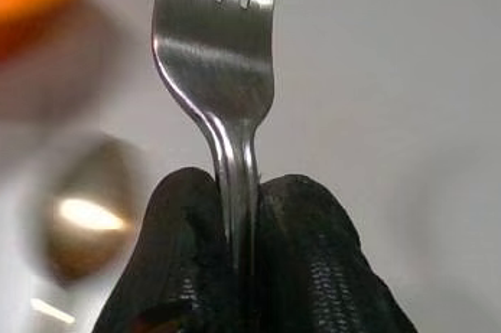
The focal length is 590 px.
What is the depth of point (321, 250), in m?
0.073
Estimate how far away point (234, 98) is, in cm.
11.2
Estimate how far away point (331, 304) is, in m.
0.065
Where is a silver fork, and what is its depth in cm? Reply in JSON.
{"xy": [212, 30], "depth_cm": 11.9}
